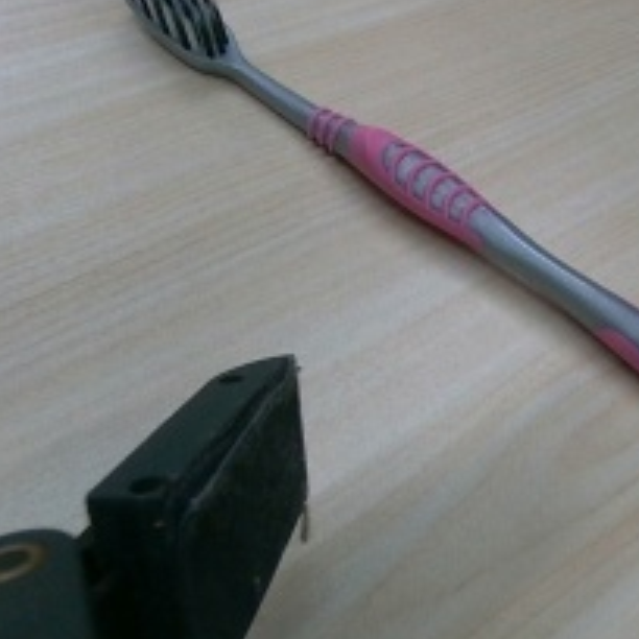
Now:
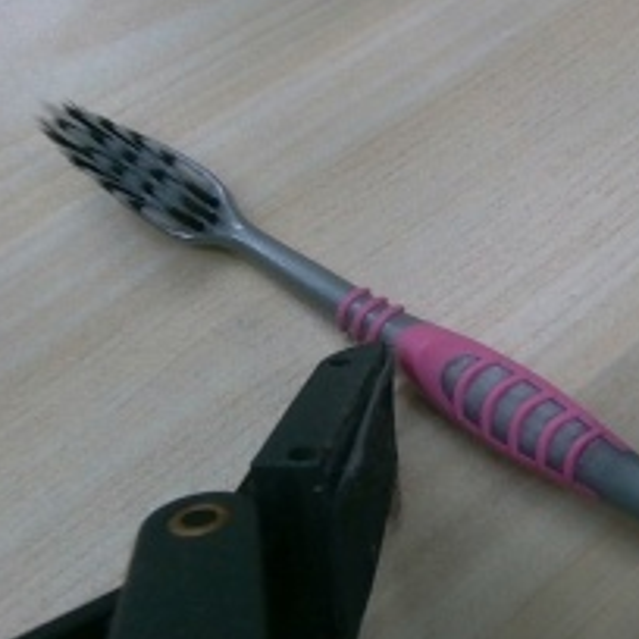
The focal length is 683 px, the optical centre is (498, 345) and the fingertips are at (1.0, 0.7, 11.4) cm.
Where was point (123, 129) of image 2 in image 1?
out of view
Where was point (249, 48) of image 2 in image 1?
out of view
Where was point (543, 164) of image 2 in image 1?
[455, 74]
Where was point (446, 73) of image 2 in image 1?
[393, 12]
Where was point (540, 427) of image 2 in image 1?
[445, 193]
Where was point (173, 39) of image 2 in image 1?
out of view
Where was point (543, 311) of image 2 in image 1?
[454, 153]
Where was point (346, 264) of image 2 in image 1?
[315, 100]
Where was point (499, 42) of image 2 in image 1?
[431, 2]
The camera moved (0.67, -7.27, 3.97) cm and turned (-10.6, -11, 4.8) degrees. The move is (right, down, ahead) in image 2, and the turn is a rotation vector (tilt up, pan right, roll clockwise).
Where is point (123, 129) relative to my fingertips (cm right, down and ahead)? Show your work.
In image 1: out of view, so can't triangulate
Estimated depth ≈ 11.9 cm
Right of the camera = (x − centre x) × depth ÷ focal length = (123 − 498) × 11.9 ÷ 683 = -6.5 cm
Down from the camera = (y − centre y) × depth ÷ focal length = (129 − 345) × 11.9 ÷ 683 = -3.8 cm
Offset = (right, down, depth) − fingertips = (-6.5, -3.8, 11.9) − (1.0, 0.7, 11.4) = (-7.5, -4.5, 0.5) cm
If I closed now, would that point be between the fingertips? no
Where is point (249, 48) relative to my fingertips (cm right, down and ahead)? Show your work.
In image 1: out of view, so can't triangulate
Estimated depth ≈ 13.3 cm
Right of the camera = (x − centre x) × depth ÷ focal length = (249 − 498) × 13.3 ÷ 683 = -4.8 cm
Down from the camera = (y − centre y) × depth ÷ focal length = (48 − 345) × 13.3 ÷ 683 = -5.8 cm
Offset = (right, down, depth) − fingertips = (-4.8, -5.8, 13.3) − (1.0, 0.7, 11.4) = (-5.8, -6.5, 1.9) cm
If I closed now, would that point be between the fingertips? no
